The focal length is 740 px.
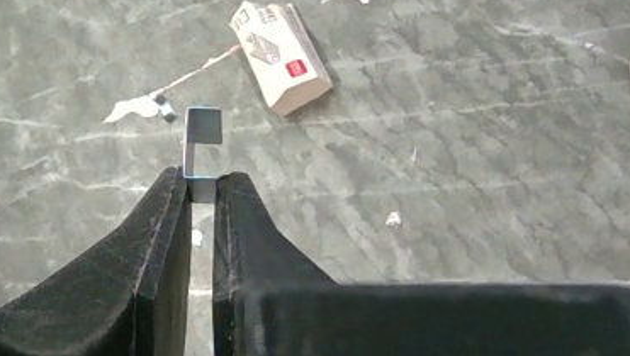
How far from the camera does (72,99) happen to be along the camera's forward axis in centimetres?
40.4

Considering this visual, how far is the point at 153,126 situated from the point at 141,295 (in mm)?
306

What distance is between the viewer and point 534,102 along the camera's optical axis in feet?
1.049

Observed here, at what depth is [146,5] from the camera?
0.405 metres

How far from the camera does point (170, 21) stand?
39.6 cm

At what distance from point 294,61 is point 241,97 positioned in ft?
0.134

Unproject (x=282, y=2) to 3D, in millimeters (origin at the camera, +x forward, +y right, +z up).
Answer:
(375, -17, 91)

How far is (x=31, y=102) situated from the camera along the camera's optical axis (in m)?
0.413

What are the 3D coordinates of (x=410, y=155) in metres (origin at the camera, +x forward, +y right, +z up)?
(0.331, 0.041, 0.011)

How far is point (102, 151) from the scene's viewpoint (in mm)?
387

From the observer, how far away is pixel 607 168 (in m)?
0.304

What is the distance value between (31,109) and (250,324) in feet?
1.355

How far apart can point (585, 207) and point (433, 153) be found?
0.063 m

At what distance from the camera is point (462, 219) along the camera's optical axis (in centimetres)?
31.7

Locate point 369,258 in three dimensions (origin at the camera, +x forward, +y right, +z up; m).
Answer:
(0.324, 0.022, -0.034)

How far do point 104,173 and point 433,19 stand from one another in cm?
18.5

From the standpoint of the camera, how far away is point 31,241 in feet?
1.264
